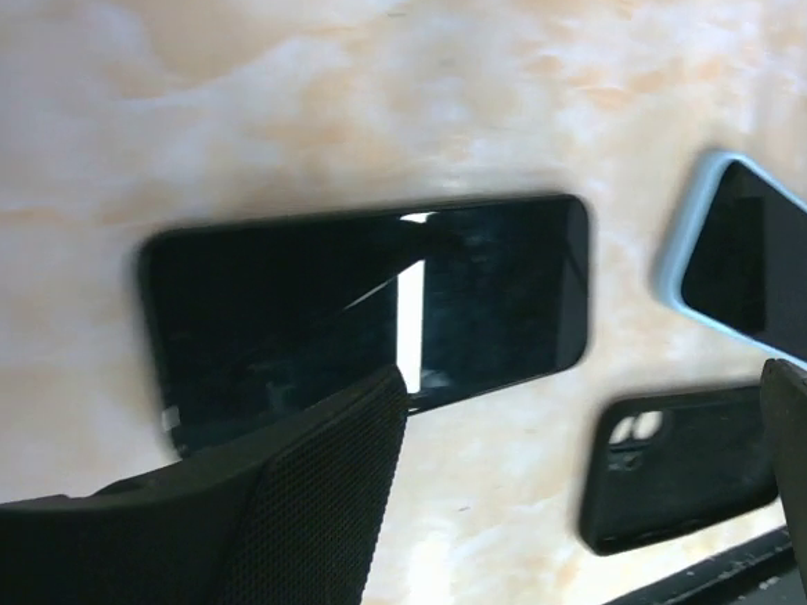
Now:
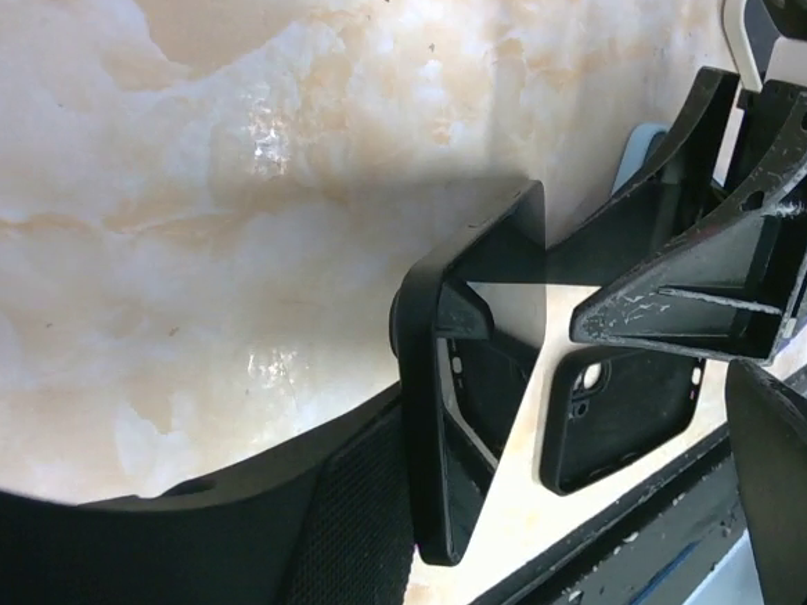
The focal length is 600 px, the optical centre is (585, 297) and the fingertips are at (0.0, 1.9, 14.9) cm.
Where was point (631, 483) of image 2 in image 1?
[700, 556]
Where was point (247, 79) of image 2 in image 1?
[245, 89]
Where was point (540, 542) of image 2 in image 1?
[577, 602]
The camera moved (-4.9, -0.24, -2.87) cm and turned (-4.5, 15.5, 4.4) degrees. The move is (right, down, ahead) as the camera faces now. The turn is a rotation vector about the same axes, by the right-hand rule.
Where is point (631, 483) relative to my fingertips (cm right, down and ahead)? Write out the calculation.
Match in image 1: (700, 556)
Lens distortion: small
Corrected for the turn = (700, 556) rotated by (4.5, -15.5, -4.4) degrees = (552, 495)
Shift in x = 552 − 631 = -79 px
Pixels from centre = 552 − 585 = -33 px
Depth = (focal length × move right − pixels from centre × move ahead) ÷ shift = (600 × (-4.9) − (-33) × (-2.87)) ÷ (-79) = (-2940 − 94.71) ÷ (-79) = -3034.71 ÷ (-79) = 38.4 cm
Right of the camera = (x − centre x) × depth ÷ focal length = (631 − 585) × 38.4 ÷ 600 = 2.9 cm
Down from the camera = (y − centre y) × depth ÷ focal length = (483 − 297) × 38.4 ÷ 600 = 11.9 cm
Offset = (right, down, depth) − fingertips = (2.9, 11.9, 38.4) − (0.0, 1.9, 14.9) = (2.9, 10.0, 23.5) cm
If I closed now, would that point be between the fingertips? no
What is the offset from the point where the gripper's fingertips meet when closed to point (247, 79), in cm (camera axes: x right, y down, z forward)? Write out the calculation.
Match in image 1: (245, 89)
Lens distortion: small
Corrected for the turn = (245, 89) rotated by (4.5, -15.5, -4.4) degrees = (-58, 18)
Shift in x = -58 − 247 = -305 px
Pixels from centre = -58 − 585 = -643 px
Depth = (focal length × move right − pixels from centre × move ahead) ÷ shift = (600 × (-4.9) − (-643) × (-2.87)) ÷ (-305) = (-2940 − 1845.41) ÷ (-305) = -4785.41 ÷ (-305) = 15.7 cm
Right of the camera ≈ -9.0 cm
Down from the camera ≈ -5.8 cm
Offset = (right, down, depth) − fingertips = (-9.0, -5.8, 15.7) − (0.0, 1.9, 14.9) = (-9.0, -7.7, 0.8) cm
If I closed now, would that point be between the fingertips? no
